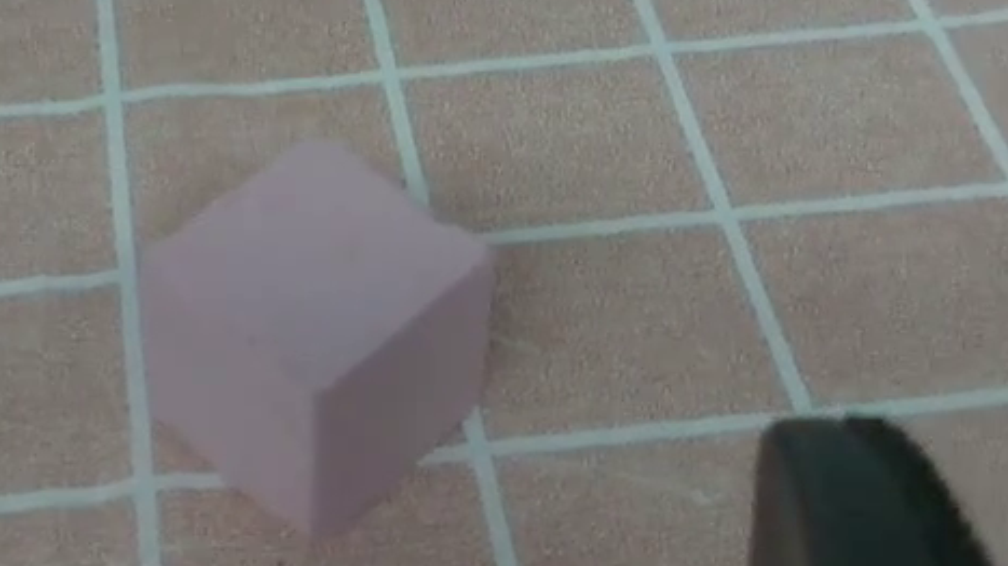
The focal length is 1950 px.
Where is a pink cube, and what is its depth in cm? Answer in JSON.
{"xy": [314, 325], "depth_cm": 25.2}
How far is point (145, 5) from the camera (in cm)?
35.2
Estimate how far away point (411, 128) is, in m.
0.33
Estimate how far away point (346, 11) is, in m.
0.35
